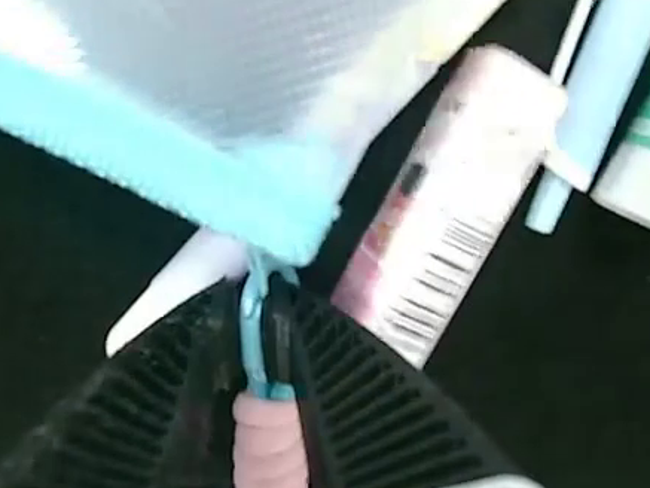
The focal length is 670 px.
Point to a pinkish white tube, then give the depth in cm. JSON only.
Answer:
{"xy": [455, 201], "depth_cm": 11.8}

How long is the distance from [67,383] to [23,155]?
45 millimetres

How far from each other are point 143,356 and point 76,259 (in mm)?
28

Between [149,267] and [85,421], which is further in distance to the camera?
[149,267]

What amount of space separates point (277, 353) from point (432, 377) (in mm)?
40

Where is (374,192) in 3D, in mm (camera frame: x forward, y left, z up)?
(132, -10, 10)

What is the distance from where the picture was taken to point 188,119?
0.121 m

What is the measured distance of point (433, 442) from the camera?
95mm

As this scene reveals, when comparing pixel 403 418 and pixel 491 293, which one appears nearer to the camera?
pixel 403 418

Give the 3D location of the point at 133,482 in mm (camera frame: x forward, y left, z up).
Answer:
(87, 25, -31)

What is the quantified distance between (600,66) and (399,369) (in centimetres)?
7.2

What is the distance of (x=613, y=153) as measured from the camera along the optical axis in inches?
5.38

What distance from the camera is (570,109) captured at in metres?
0.132

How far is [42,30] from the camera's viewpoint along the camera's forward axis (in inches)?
4.39

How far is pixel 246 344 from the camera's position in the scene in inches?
5.01

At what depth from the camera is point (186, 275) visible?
0.411 feet

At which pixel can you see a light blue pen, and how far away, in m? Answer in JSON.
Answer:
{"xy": [618, 45], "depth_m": 0.130}

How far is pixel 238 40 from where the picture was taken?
4.85 inches
